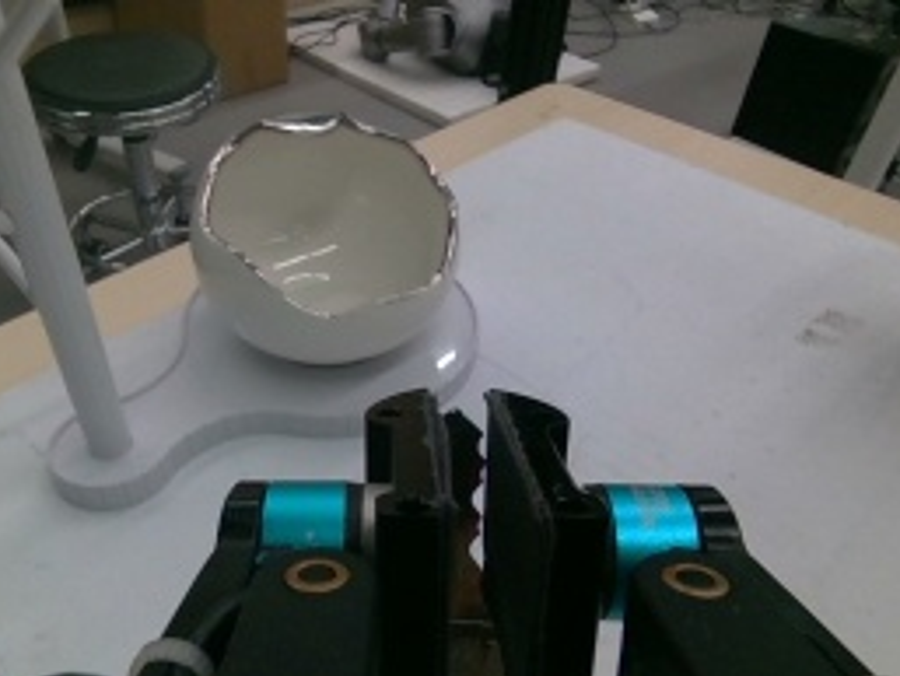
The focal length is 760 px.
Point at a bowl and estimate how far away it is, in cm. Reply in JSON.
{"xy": [327, 246], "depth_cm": 42.9}
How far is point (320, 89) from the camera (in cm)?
225.5
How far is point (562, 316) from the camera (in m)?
0.465
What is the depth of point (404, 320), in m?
0.364
